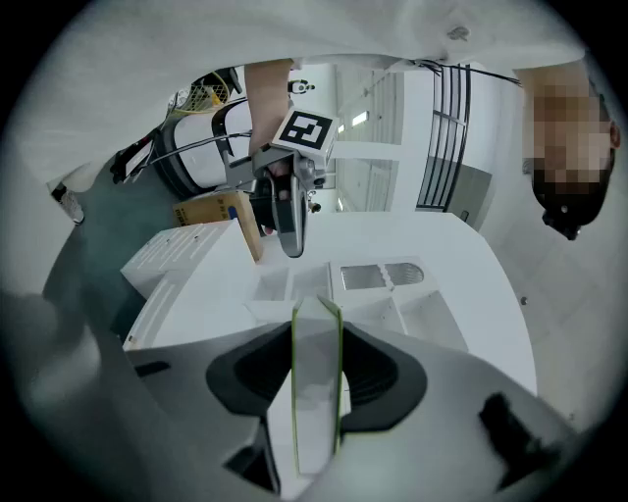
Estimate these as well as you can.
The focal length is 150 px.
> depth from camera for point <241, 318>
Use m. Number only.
0.72
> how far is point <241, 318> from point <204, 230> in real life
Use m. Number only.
0.51
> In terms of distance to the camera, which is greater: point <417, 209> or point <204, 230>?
point <417, 209>
